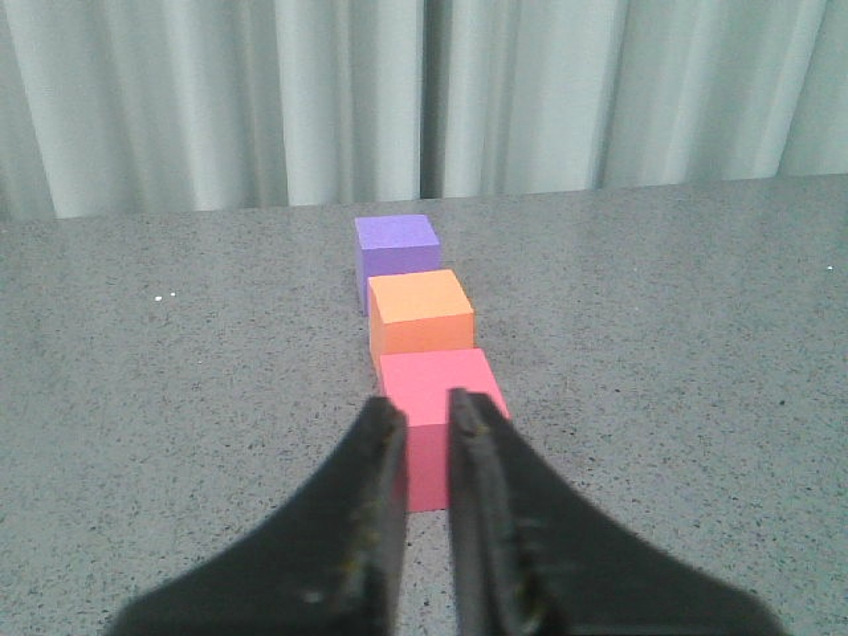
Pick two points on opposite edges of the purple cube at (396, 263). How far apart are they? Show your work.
True span: about 6.5 cm
Edges: (357, 266), (440, 260)
Span in pixels = sqrt((440 - 357)^2 + (266 - 260)^2) = 83 px
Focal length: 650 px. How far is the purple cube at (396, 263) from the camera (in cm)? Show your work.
Depth = focal length * true span / span in pixels = 650 * 6.5 / 83 = 50.9 cm
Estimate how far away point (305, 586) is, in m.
0.06
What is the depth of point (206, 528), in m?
0.34
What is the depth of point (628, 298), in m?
0.55
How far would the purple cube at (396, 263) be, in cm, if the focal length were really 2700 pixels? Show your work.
Depth = focal length * true span / span in pixels = 2700 * 6.5 / 83 = 211.4 cm
